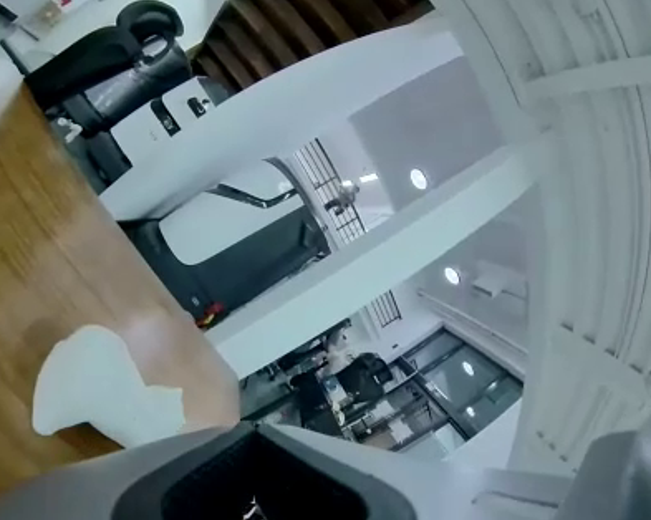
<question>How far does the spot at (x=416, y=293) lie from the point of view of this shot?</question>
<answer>24.2 feet</answer>
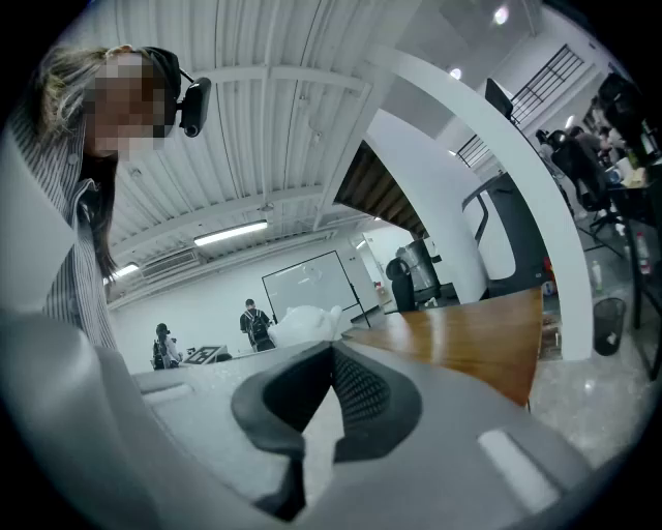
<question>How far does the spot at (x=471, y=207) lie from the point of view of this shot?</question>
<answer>3.6 feet</answer>
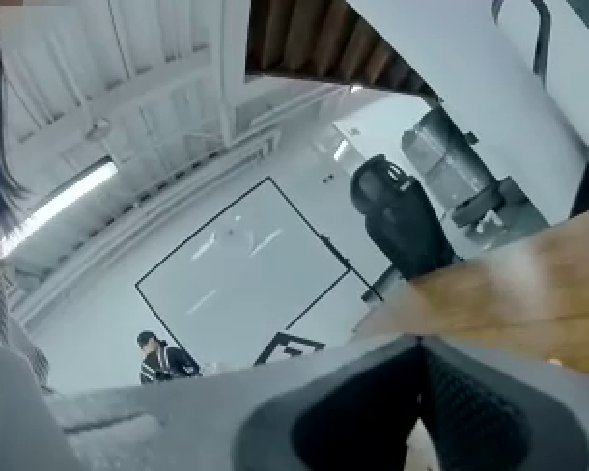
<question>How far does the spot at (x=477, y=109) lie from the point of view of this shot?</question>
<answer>3.0 feet</answer>
